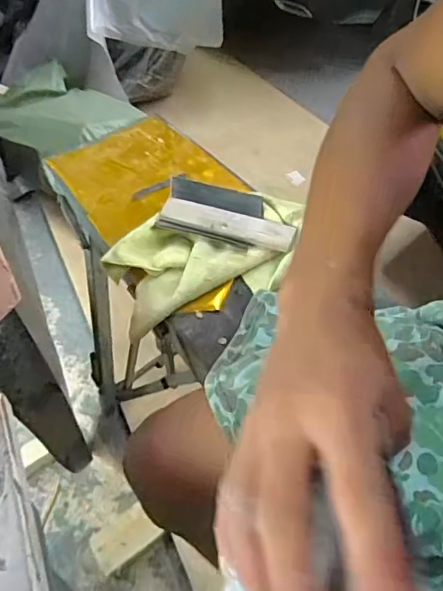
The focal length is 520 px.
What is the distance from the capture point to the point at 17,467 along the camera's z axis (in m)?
0.528

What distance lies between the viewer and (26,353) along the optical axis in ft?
3.313

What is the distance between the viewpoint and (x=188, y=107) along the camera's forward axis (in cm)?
224.2

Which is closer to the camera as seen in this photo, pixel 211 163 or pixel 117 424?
pixel 211 163

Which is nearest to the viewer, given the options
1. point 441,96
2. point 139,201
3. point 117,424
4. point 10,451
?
point 441,96

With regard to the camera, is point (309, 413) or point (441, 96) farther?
point (441, 96)

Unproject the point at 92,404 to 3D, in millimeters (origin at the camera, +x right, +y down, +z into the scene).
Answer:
(-326, 266, 1371)

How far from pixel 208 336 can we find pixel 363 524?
443 mm

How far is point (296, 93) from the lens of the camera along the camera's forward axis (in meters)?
2.263

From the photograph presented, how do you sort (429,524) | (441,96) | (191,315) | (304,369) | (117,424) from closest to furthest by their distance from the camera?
1. (304,369)
2. (441,96)
3. (429,524)
4. (191,315)
5. (117,424)

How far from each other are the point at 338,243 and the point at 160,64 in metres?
2.023

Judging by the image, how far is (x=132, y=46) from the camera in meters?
2.026

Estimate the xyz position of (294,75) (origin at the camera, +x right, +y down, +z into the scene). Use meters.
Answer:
(0.358, -1.087, 2.433)

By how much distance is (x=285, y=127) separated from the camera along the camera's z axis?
2.009 m

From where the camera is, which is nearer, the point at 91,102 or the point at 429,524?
the point at 429,524

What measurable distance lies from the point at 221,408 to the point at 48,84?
1.840 metres

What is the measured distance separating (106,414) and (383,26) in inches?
83.60

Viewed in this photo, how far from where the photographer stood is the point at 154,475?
51.0 cm

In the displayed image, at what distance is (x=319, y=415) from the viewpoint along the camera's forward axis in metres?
0.233

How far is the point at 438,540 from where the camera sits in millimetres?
442

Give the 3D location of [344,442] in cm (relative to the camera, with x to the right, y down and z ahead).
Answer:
(5.0, 5.8, 22.1)

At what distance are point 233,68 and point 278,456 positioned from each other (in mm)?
2333

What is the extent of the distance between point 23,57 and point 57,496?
1.689m
